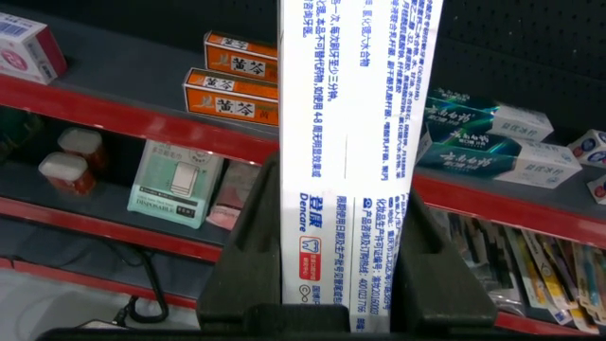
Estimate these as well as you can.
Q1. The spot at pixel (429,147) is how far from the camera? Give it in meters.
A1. 0.388 meters

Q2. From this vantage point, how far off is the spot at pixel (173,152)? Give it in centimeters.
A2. 74.3 centimeters

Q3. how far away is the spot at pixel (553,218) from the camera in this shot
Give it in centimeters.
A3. 42.0 centimeters

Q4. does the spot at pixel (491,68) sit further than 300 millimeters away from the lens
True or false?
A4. True

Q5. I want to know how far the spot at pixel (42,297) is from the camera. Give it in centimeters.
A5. 105.6 centimeters

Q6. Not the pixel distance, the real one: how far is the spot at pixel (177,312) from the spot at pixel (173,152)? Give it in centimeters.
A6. 64.9 centimeters

